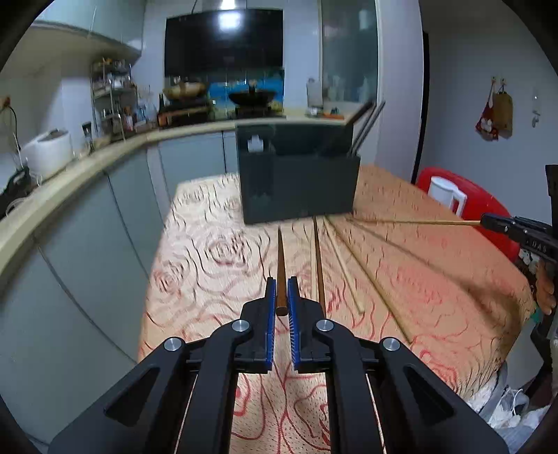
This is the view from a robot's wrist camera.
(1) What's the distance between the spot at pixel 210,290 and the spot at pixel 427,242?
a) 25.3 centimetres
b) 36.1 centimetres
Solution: b) 36.1 centimetres
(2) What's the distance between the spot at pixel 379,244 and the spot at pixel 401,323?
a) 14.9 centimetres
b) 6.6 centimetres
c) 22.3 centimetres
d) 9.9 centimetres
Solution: a) 14.9 centimetres
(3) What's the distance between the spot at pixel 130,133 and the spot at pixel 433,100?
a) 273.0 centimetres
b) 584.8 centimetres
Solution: a) 273.0 centimetres
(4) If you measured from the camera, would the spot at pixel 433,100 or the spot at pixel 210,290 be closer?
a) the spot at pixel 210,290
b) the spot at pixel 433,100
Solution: a) the spot at pixel 210,290
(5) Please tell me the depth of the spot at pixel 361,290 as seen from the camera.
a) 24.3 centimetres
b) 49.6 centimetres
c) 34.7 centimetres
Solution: a) 24.3 centimetres
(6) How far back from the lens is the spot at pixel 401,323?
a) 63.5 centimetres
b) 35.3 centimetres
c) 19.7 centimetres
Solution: c) 19.7 centimetres
